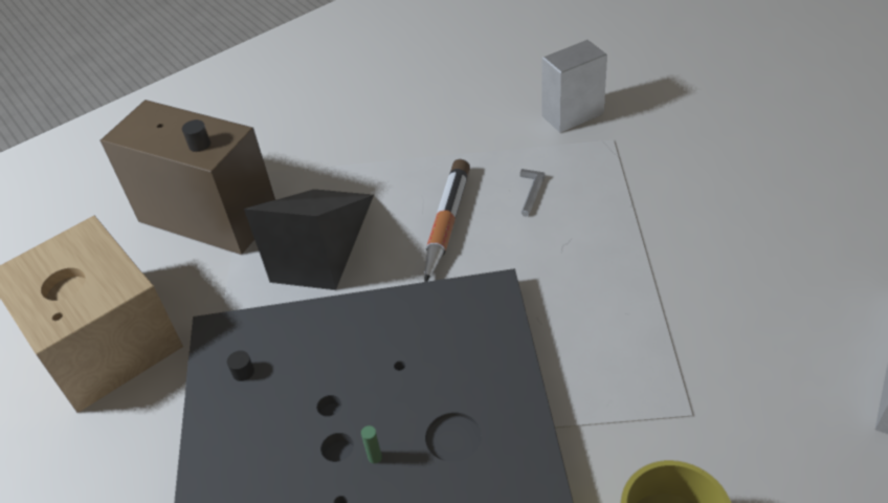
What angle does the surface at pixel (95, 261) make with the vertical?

Approx. 90 degrees

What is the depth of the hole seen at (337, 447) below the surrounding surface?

Approx. 0.4 inches

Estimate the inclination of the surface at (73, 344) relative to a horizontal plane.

Approx. 90 degrees

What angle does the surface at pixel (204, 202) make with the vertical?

Approx. 0 degrees

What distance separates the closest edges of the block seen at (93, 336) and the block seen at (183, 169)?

Approx. 1.8 inches

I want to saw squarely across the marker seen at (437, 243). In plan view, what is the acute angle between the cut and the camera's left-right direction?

Approx. 17 degrees

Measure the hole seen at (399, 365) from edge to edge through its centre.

Approx. 0.3 inches

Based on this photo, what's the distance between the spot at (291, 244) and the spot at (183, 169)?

Approx. 3.4 inches

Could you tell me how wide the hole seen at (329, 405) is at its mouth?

Approx. 0.6 inches

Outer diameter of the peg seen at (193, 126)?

Approx. 0.6 inches

